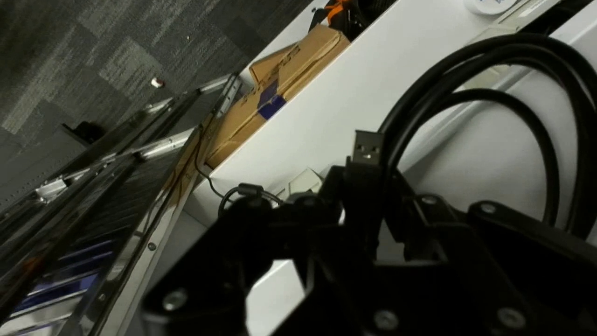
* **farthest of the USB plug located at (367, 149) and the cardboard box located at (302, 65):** the cardboard box
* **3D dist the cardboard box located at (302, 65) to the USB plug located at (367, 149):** 46cm
